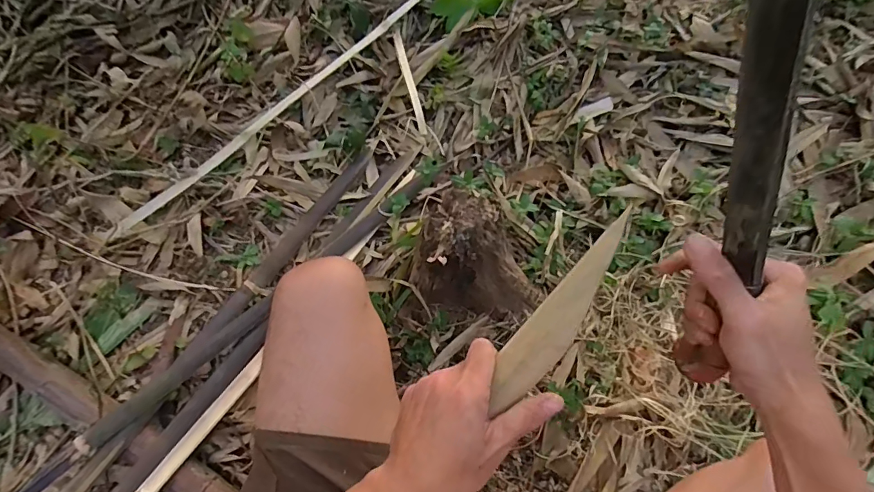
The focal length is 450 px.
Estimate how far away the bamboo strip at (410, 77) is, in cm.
112.0
